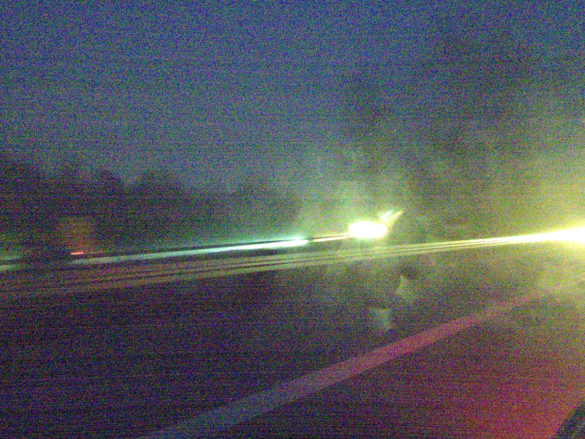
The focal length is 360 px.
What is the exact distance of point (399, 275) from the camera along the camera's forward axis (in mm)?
9155

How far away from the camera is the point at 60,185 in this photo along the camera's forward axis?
47349mm

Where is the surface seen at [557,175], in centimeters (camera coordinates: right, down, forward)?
(3422, -550, 4560)

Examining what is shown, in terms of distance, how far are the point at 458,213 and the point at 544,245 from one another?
2906 centimetres

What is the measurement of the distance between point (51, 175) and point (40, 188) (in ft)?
7.17

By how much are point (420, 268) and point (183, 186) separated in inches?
2162

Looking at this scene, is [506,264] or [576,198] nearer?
[506,264]

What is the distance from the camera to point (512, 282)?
26.3ft

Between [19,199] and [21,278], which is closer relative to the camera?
[21,278]

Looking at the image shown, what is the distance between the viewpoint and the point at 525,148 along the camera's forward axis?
185ft

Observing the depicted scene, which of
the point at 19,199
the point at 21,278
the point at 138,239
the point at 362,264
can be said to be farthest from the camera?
the point at 138,239

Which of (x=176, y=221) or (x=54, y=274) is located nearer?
(x=54, y=274)

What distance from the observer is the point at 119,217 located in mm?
52998

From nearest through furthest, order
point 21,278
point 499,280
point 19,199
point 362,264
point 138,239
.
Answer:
point 21,278 < point 499,280 < point 362,264 < point 19,199 < point 138,239

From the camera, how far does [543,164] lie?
47343mm

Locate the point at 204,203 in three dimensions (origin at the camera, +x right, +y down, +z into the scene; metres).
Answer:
(-15.18, -2.66, 63.83)

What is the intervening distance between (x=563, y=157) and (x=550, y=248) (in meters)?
37.8

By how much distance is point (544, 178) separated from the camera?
45.7 meters

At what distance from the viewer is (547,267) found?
10525mm

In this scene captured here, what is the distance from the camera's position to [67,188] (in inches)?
1872

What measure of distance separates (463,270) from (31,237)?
1164 inches

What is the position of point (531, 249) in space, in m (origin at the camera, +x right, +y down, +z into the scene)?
(10.65, 1.28, 15.84)

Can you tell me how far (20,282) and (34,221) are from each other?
27590 millimetres
